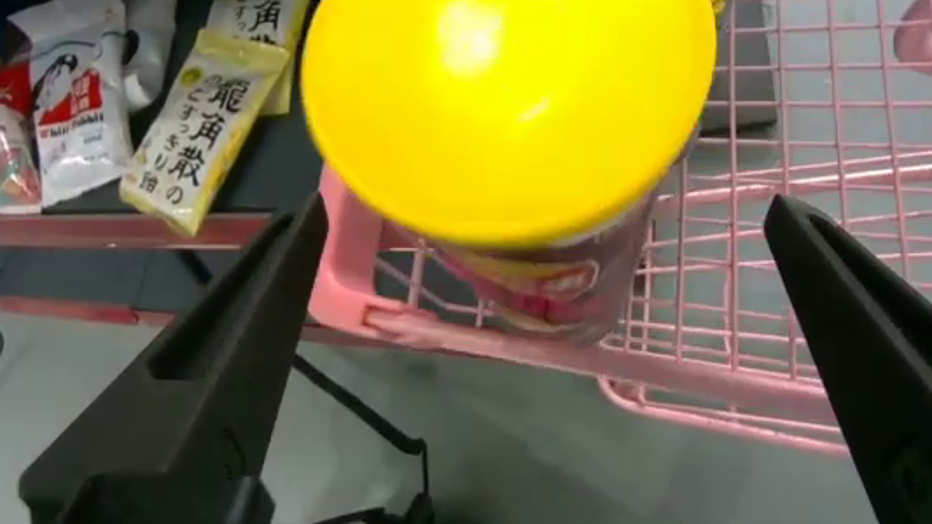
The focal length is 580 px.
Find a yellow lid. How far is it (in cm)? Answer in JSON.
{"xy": [507, 67], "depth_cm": 8.6}
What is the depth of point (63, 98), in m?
0.591
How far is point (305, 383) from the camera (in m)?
1.009
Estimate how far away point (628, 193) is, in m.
0.080
